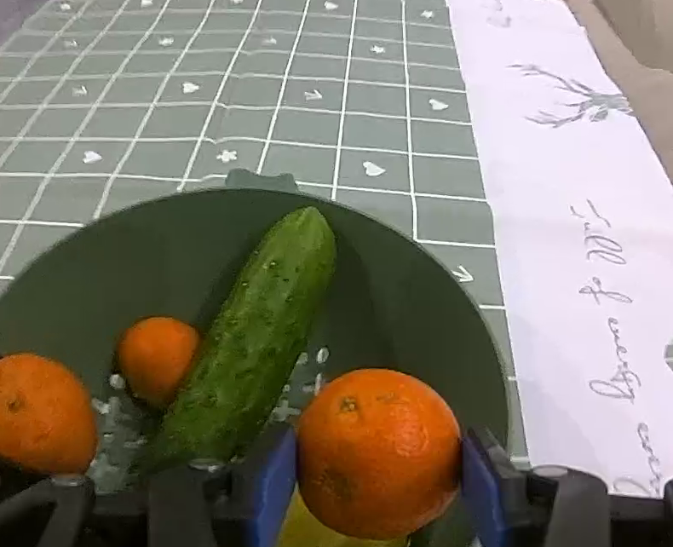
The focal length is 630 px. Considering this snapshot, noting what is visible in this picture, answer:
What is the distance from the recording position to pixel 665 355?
0.317m

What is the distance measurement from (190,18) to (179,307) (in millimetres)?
408

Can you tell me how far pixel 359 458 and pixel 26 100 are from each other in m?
0.475

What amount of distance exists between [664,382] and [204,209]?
0.812 ft

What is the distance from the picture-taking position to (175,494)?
0.087 metres

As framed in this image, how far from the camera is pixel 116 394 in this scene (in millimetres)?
281

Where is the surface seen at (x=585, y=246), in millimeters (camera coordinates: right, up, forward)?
(155, 17, 378)

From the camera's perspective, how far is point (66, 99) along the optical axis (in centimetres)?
47.8

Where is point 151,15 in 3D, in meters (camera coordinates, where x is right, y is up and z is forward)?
(-0.191, 0.261, 0.594)

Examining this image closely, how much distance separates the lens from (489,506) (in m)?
0.100

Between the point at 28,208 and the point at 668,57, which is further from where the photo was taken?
the point at 668,57

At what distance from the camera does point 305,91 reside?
19.28 inches

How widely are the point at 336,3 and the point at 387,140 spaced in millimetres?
260

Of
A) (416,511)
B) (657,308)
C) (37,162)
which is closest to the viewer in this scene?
(416,511)

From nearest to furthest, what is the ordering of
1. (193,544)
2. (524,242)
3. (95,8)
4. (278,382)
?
(193,544)
(278,382)
(524,242)
(95,8)

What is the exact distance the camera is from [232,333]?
24.2cm

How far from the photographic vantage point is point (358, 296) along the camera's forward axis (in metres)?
0.274

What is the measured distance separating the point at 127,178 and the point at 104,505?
34.7 centimetres

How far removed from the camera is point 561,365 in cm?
31.2

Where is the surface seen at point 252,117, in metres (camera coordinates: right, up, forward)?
(-0.062, 0.115, 0.459)

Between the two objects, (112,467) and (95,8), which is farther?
(95,8)

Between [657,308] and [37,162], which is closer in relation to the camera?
[657,308]
